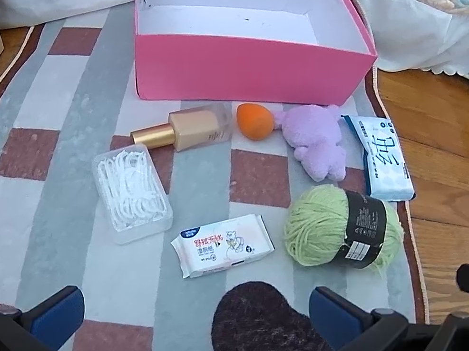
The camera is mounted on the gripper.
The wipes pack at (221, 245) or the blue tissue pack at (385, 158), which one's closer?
The wipes pack

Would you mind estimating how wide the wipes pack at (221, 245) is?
Approximately 4.4 cm

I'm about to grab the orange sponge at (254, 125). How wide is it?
Approximately 4.5 cm

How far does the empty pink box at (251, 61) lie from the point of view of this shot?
Approximately 36.9 cm

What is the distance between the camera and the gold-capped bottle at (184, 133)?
Approximately 37.5 cm

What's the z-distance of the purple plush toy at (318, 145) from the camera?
Approximately 38.7 cm

